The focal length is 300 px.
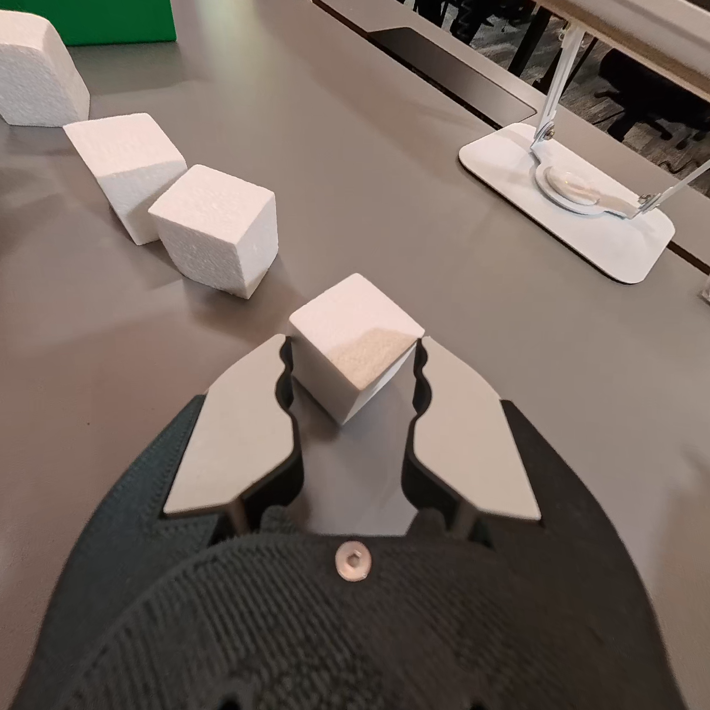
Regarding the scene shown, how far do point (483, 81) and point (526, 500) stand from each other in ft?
1.915

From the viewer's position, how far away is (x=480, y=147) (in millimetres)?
338

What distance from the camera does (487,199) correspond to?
302 millimetres

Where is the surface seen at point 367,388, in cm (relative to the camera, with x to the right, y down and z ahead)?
(0.5, 1.5, 13.2)

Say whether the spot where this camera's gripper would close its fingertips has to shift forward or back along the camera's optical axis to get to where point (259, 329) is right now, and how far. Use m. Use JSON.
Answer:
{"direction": "forward", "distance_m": 0.045}

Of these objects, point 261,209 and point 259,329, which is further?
point 259,329

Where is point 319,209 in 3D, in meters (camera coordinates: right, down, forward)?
(-0.030, -0.122, 0.250)

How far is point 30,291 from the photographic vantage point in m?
0.173

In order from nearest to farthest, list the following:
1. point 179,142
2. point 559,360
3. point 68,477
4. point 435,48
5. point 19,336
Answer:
point 68,477 < point 19,336 < point 559,360 < point 179,142 < point 435,48

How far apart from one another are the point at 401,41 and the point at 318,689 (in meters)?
0.652

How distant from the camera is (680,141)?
2307 millimetres

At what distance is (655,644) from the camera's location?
4.5 cm

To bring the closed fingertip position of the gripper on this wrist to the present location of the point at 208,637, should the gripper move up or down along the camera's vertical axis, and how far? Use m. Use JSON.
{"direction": "down", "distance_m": 0.047}

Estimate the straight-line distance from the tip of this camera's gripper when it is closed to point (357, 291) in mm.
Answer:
25

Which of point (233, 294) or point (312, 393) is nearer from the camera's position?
point (312, 393)

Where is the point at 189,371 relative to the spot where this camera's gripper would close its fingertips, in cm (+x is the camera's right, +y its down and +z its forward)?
(-9.4, 1.7, 2.4)

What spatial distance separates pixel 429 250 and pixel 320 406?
16.5 cm

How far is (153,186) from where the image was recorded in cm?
17.8

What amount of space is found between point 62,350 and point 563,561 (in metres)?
0.229

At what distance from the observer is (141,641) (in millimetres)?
41

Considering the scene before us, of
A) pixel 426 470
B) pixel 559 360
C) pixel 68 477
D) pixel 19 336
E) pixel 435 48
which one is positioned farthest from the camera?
pixel 435 48

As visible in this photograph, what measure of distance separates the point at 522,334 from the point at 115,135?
297 mm

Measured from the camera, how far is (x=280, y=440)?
0.253 feet

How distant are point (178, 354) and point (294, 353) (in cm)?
7.4

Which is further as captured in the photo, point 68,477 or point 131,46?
point 131,46

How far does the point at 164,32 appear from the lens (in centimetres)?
31.1

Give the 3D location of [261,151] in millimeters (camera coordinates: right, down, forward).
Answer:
(-84, -184, 269)
